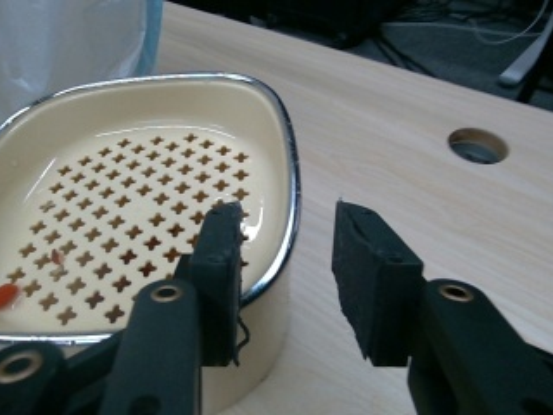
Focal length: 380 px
Q1. Is there a cream strainer pot in view?
A1. Yes

